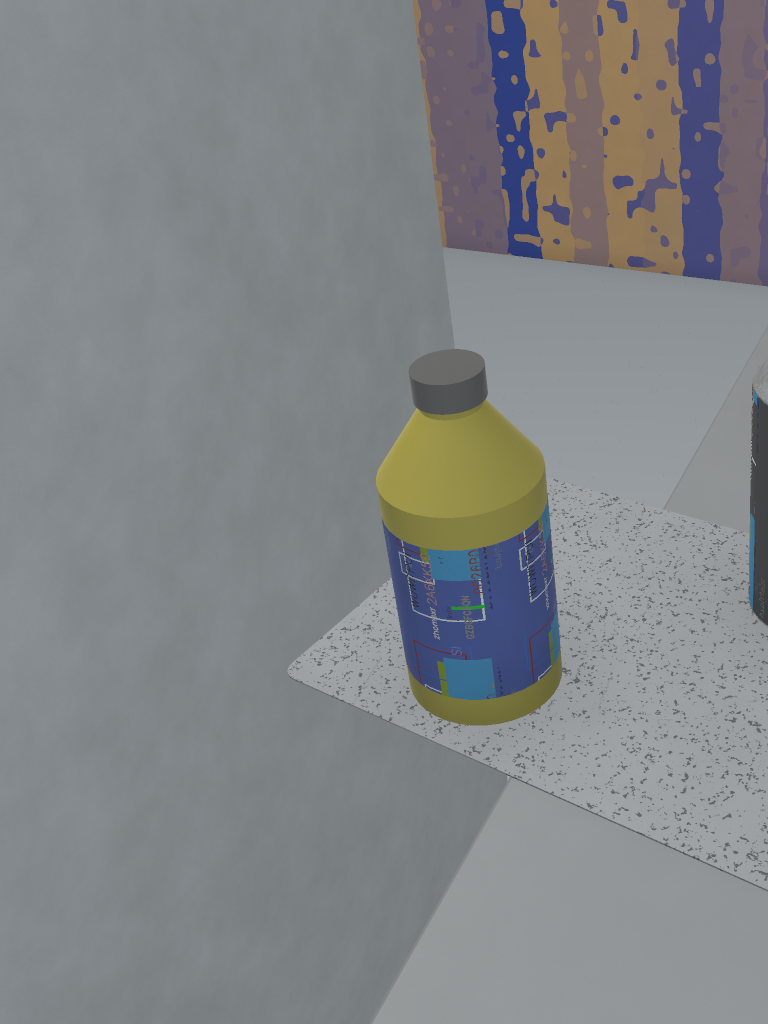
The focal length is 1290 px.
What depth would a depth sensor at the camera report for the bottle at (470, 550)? 0.508 metres
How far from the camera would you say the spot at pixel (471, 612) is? 0.524 metres
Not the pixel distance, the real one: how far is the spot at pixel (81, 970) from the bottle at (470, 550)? 0.459 metres
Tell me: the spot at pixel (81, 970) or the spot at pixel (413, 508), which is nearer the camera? the spot at pixel (413, 508)
